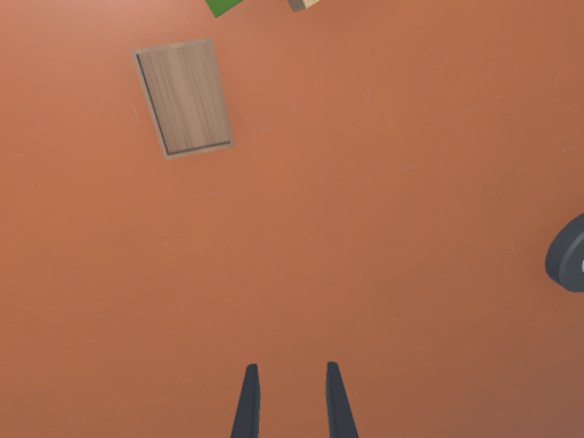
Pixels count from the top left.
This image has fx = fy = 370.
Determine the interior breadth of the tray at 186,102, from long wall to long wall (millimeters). approximately 41 mm
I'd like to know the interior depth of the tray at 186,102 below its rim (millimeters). approximately 8 mm
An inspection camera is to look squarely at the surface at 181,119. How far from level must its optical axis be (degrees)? approximately 90°
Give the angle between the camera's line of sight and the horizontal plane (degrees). approximately 61°
